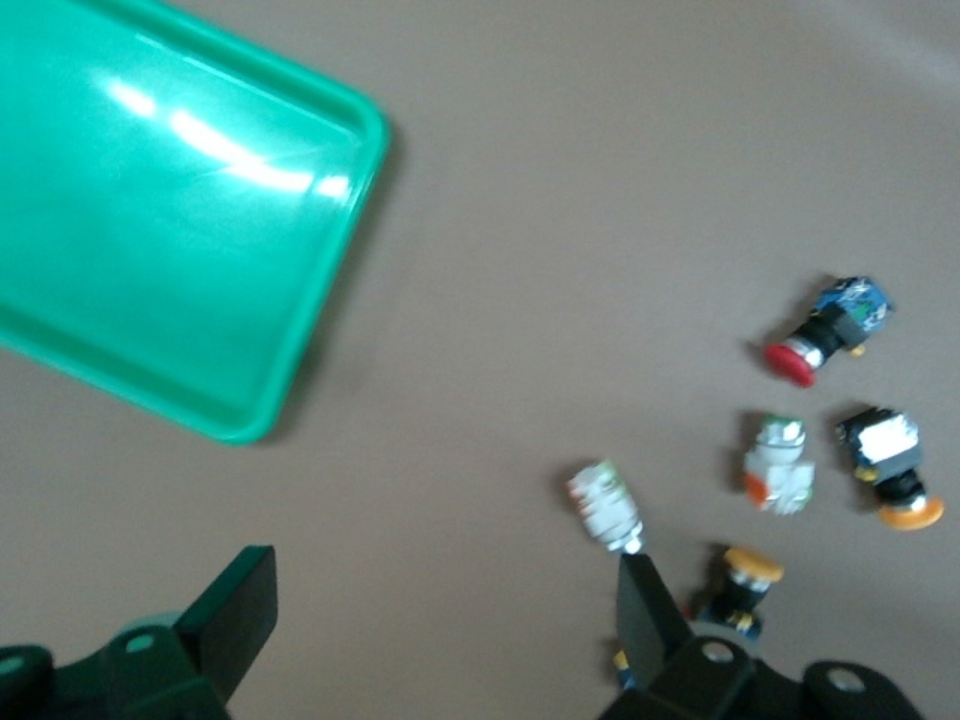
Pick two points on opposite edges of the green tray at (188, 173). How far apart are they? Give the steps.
Physical size ≈ 24.8 cm
Edges: (74, 375), (216, 30)
Apparent size = √((216 - 74)² + (375 - 30)²) = 373 px
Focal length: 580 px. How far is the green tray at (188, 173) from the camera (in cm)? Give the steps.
Depth = focal length · physical size / apparent size = 580 · 24.8 / 373 = 38.6 cm
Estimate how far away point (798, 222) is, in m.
0.401
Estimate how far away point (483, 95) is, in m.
0.389
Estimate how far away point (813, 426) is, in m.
0.422
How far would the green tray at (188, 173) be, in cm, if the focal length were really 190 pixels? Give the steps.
Depth = focal length · physical size / apparent size = 190 · 24.8 / 373 = 12.6 cm
